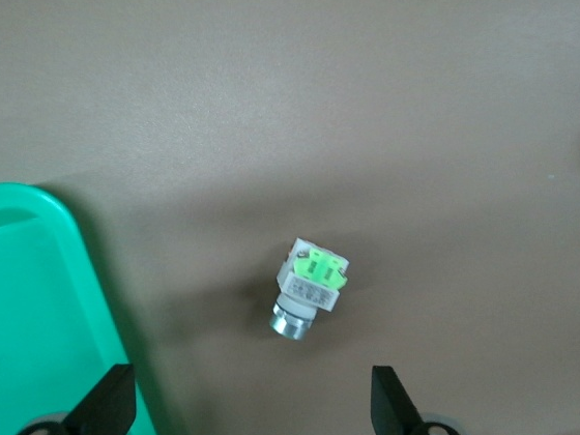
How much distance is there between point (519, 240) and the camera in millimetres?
311

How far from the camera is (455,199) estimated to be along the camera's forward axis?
0.981ft

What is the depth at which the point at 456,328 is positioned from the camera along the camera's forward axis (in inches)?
12.38

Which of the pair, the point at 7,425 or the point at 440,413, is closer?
the point at 7,425

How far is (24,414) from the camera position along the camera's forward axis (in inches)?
10.80

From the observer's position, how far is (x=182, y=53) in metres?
0.259

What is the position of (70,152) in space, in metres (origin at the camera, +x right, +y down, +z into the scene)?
(-0.143, -0.042, 0.257)

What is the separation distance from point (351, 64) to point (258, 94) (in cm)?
6.7

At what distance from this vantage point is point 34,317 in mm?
267

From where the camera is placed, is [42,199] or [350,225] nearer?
[42,199]

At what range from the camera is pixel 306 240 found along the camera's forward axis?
28.8cm

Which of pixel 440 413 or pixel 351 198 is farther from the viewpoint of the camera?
pixel 440 413

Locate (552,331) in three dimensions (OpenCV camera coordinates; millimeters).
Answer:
(213, 93, 327)

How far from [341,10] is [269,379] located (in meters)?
0.266

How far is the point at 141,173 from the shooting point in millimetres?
265

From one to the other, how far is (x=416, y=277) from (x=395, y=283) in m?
0.017

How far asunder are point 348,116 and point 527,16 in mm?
147

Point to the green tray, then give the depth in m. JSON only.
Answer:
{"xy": [19, 323], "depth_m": 0.266}
